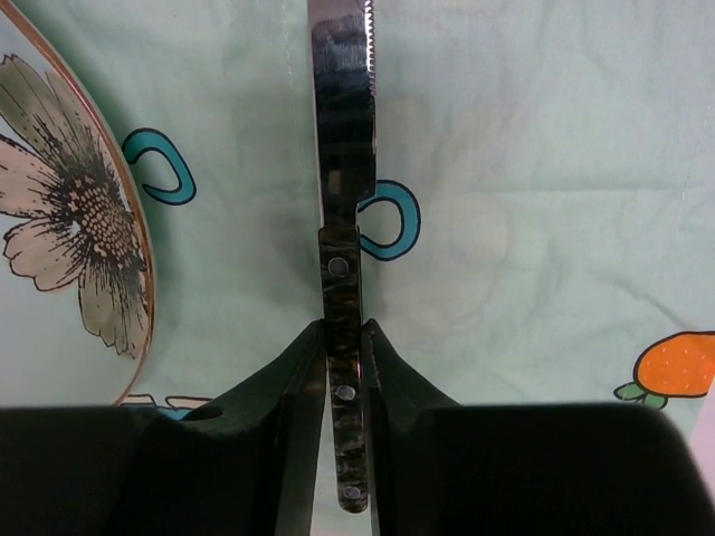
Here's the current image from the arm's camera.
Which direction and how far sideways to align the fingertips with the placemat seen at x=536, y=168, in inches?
2.3 inches to the right, roughly.

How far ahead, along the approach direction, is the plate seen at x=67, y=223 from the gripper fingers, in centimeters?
Something like 2.8 centimeters.

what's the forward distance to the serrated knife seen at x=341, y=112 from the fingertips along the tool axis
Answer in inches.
Around 0.8 inches to go.

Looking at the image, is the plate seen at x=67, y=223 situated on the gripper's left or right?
Left, I think.

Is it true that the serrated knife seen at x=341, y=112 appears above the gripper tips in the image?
Yes.

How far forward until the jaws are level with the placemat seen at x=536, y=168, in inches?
About 1.1 inches along the axis.

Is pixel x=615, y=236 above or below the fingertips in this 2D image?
In the 2D image, pixel x=615, y=236 is above the fingertips.

